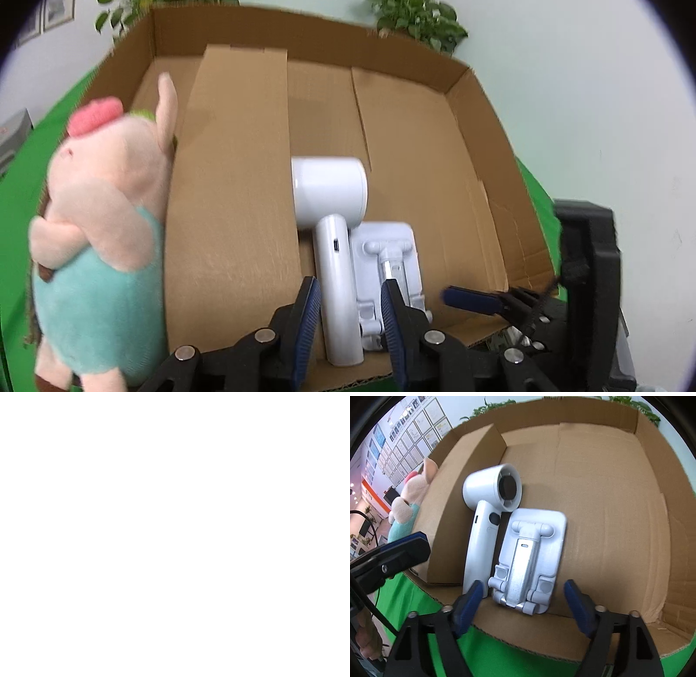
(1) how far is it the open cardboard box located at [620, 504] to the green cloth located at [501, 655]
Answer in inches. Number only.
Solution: 9.8
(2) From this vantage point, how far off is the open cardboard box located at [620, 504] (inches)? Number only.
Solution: 5.3
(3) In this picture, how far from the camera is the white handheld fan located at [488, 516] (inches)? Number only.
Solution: 6.2
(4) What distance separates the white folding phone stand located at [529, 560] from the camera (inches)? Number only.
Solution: 5.6
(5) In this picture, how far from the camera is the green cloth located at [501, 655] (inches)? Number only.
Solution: 4.9
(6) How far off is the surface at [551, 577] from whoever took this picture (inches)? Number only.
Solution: 5.6
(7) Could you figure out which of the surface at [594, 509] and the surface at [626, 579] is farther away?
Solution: surface at [594, 509]
